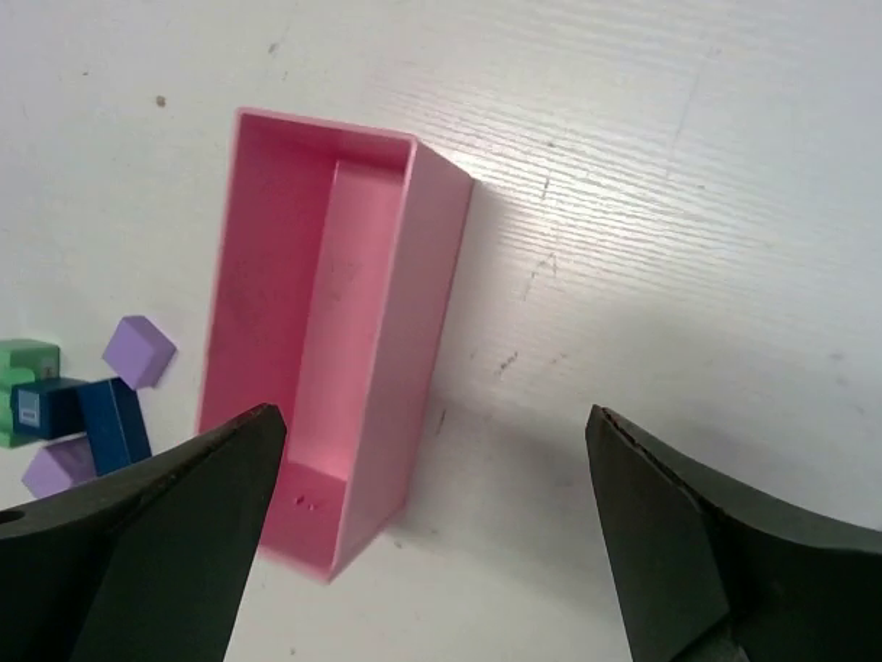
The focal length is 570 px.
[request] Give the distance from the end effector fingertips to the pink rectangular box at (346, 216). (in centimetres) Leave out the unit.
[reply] 15.7
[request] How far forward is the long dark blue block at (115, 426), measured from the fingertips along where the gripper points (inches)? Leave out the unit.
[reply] 3.5
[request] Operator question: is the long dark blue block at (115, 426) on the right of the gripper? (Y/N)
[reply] N
